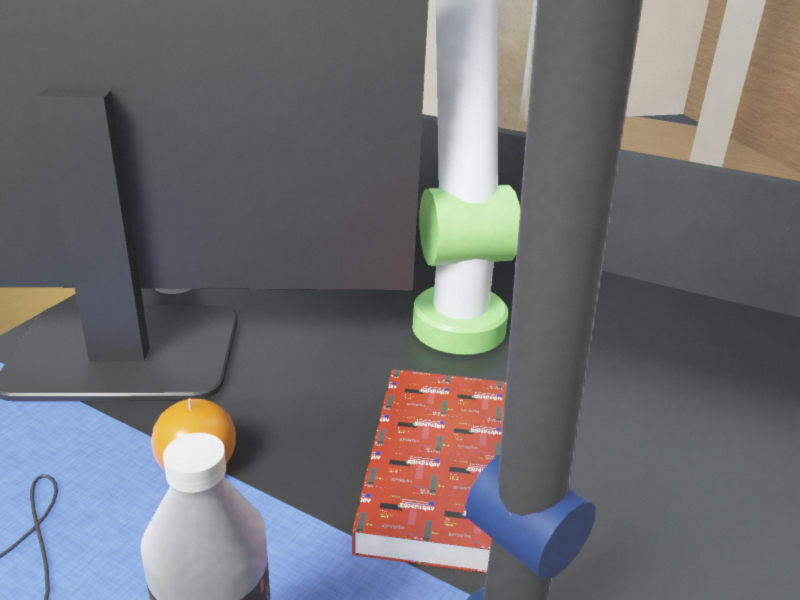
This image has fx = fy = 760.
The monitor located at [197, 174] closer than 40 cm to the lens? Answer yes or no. no
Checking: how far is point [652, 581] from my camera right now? approximately 57.7 cm
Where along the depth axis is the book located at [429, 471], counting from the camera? approximately 63.3 cm
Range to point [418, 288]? approximately 95.7 cm
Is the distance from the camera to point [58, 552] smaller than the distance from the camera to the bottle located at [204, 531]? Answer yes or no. no
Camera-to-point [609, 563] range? approximately 59.1 cm
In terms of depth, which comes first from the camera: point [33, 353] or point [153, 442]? point [153, 442]
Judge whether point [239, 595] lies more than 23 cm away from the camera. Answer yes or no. yes
